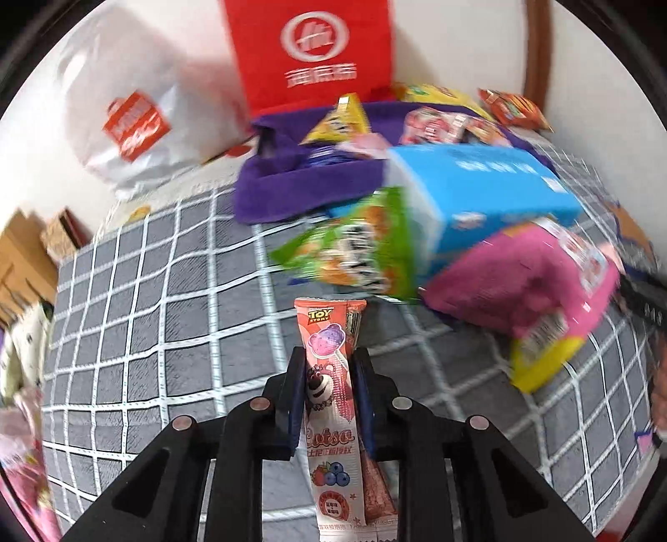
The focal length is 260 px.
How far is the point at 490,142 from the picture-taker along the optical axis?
0.198 metres

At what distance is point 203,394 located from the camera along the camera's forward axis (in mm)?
133

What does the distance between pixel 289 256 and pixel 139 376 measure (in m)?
0.141

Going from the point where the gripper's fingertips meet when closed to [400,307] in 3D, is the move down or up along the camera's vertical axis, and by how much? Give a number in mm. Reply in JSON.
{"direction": "up", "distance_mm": 24}

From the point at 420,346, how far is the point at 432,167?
112mm

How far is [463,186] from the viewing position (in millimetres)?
131

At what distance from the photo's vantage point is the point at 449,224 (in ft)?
0.404

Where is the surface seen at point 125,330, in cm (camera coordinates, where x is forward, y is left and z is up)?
(16.3, 17.0, -3.4)

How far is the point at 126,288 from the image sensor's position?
7.40 inches

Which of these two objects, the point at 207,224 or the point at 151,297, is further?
the point at 207,224

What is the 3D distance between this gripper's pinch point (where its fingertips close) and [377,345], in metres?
0.030

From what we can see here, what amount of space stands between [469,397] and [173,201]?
353 millimetres

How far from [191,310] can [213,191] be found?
0.470 feet

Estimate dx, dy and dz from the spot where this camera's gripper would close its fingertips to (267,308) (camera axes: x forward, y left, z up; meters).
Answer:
(0.032, 0.040, 0.023)

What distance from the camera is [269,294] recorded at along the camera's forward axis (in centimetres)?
16.9

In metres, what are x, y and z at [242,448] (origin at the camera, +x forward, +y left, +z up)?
(0.057, 0.023, -0.043)

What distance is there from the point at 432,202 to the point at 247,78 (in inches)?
12.82

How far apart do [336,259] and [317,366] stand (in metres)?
0.060

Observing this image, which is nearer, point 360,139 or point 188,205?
point 360,139

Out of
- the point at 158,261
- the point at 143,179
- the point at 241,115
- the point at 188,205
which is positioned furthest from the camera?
the point at 241,115

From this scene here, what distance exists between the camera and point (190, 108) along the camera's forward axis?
241mm

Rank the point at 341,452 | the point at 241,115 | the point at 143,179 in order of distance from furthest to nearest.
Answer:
the point at 241,115, the point at 143,179, the point at 341,452

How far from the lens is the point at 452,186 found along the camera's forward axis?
0.132 m

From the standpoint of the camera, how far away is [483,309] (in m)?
0.111

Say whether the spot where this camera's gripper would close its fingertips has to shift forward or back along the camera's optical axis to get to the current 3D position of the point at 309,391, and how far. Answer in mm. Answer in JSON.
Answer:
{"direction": "back", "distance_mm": 30}

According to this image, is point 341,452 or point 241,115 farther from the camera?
point 241,115

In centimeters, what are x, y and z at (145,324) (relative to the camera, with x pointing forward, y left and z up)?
(16.5, 14.5, -2.7)
